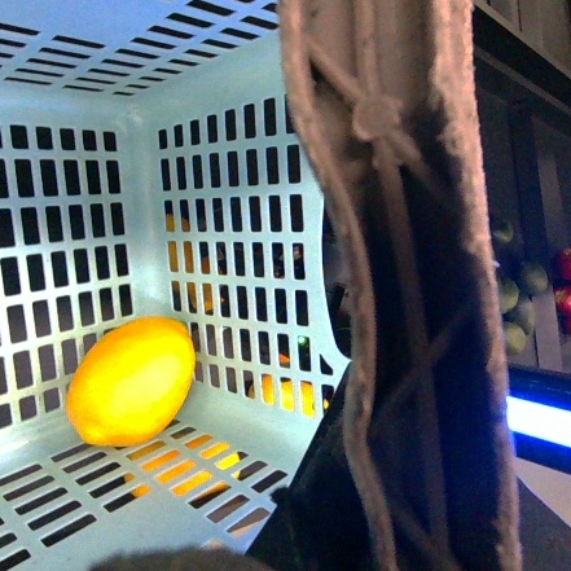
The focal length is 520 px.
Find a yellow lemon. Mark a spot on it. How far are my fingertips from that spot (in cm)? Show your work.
Where the fingertips would meet: pixel (375, 376), depth ≈ 10.2 cm
Yellow lemon: pixel (131, 381), depth ≈ 29.7 cm
Forward = object depth − fingertip depth = 29.7 − 10.2 = 19.5 cm
Right of the fingertips ≈ -12.4 cm
Down from the fingertips ≈ 4.4 cm
Straight-line distance = √(forward² + right² + down²) = √(19.5² + (-12.4)² + 4.4²) = 23.5 cm
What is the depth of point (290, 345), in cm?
29.4
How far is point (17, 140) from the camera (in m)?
0.28
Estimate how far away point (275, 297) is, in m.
0.29
